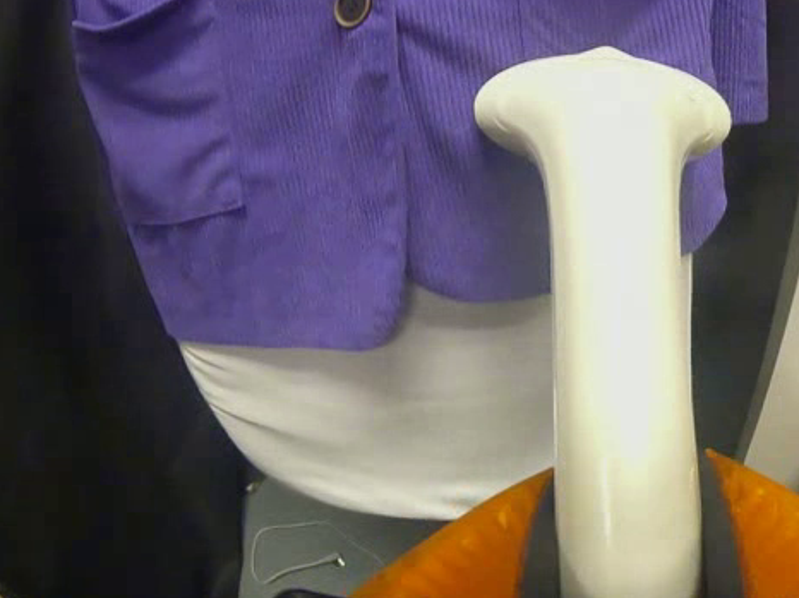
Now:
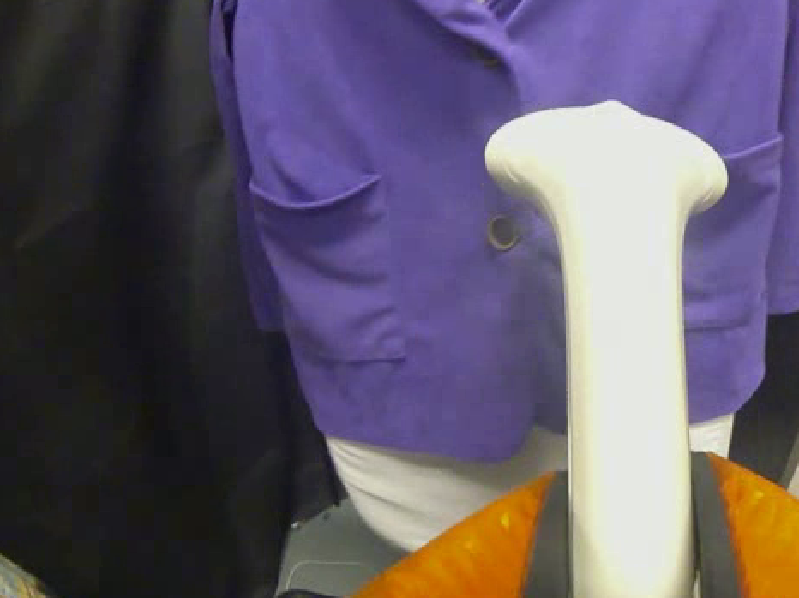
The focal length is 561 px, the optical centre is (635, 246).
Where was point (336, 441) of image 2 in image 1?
[190, 347]
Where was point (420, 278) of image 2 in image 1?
[256, 94]
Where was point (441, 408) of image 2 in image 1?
[298, 277]
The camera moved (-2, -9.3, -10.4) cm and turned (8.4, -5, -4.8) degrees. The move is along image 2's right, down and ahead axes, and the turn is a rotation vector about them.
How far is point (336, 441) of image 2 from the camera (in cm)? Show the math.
In image 1: (190, 347)
Lens distortion: too large to triangulate
Depth ~ 40.1 cm
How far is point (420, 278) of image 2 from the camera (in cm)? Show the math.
In image 1: (256, 94)
Lens distortion: too large to triangulate
Depth ~ 35.9 cm
